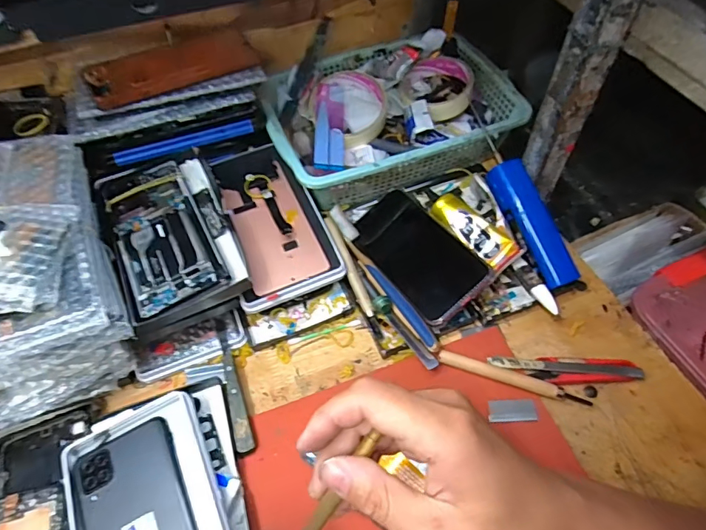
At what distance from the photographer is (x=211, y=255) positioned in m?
0.389

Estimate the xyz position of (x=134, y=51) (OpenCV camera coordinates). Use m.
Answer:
(-0.216, -0.210, 0.455)

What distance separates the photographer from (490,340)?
16.92 inches

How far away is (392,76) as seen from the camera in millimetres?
547

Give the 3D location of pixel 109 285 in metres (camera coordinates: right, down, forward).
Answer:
(-0.188, 0.016, 0.356)

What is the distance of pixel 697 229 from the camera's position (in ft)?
1.895

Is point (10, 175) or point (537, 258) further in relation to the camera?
point (537, 258)

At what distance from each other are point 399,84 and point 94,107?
0.327 meters

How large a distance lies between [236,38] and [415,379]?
37.8 cm

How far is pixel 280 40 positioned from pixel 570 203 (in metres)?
0.509

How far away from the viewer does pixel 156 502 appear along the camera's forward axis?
33.5 cm

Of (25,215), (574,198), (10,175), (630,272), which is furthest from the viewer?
(574,198)

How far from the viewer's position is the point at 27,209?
1.079ft

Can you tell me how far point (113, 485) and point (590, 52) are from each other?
47.8cm

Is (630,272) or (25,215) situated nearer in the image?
(25,215)

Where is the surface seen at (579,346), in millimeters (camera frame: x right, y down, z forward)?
(208, 74, 424)

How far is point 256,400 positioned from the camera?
0.408 meters

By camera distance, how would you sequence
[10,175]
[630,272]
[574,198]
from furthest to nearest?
[574,198] > [630,272] > [10,175]

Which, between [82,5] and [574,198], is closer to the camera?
[82,5]

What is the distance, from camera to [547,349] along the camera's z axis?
42.4cm

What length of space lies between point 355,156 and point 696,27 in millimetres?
304

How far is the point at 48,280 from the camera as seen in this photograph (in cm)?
31.1

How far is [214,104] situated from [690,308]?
0.520m
